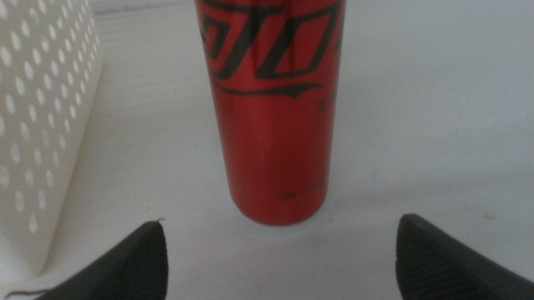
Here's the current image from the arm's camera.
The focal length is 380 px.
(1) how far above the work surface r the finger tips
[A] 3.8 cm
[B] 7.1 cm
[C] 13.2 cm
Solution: [B] 7.1 cm
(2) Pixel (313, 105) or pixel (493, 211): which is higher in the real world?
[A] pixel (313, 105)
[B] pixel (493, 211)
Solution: [A] pixel (313, 105)
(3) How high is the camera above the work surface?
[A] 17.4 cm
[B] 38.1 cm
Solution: [A] 17.4 cm
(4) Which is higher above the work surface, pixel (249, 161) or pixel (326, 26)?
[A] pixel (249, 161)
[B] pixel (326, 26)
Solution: [B] pixel (326, 26)
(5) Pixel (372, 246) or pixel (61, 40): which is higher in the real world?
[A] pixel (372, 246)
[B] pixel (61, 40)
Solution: [B] pixel (61, 40)
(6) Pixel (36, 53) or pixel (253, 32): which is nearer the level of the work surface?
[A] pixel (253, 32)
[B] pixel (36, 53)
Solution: [B] pixel (36, 53)
